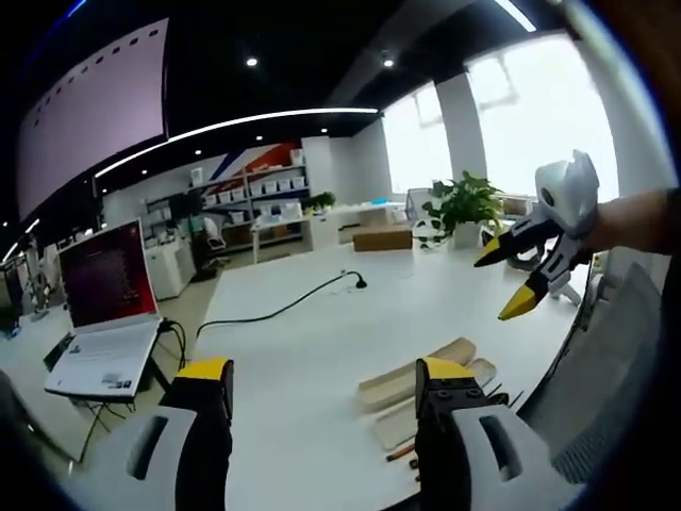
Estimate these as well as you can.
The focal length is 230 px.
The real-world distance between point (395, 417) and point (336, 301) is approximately 1.4 feet.
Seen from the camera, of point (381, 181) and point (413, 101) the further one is point (381, 181).
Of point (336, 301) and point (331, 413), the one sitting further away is point (336, 301).
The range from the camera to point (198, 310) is 8.2 feet.
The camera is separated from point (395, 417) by 0.9 feet.
